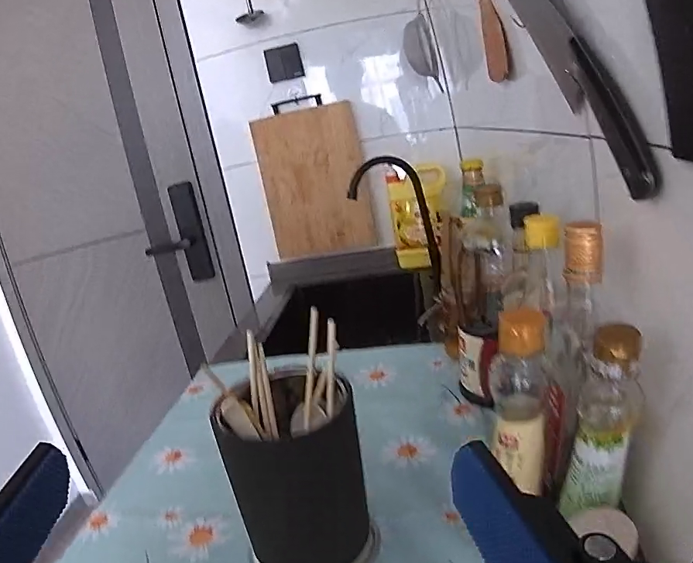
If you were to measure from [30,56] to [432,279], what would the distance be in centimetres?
133.9

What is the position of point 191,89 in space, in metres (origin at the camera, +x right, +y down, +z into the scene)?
(-0.386, -0.514, 1.133)

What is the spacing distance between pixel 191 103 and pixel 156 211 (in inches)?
12.93

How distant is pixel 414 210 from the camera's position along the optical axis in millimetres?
1104

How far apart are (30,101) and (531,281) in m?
1.461

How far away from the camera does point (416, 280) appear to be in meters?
1.142

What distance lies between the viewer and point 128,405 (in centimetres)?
148.6

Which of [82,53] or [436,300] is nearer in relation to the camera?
[436,300]

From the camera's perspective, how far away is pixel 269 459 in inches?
11.78

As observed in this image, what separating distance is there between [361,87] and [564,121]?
78.9 cm

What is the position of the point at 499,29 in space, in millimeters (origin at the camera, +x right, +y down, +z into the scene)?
(193, -296, 488)

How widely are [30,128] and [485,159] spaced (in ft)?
4.265

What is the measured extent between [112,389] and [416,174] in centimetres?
122.7

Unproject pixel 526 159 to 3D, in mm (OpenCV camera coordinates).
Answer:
(229, -153, 553)

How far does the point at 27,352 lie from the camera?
1448 millimetres

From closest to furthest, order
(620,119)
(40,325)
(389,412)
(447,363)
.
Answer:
(620,119), (389,412), (447,363), (40,325)

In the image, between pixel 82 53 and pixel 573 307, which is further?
pixel 82 53

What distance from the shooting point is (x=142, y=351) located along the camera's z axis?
1414mm

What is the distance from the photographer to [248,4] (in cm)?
104.1

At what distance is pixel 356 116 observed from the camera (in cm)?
111.9

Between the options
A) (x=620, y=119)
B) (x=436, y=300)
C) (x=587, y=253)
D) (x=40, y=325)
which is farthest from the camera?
(x=40, y=325)

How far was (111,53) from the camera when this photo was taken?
3.646ft

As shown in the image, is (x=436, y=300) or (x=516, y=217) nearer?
(x=516, y=217)
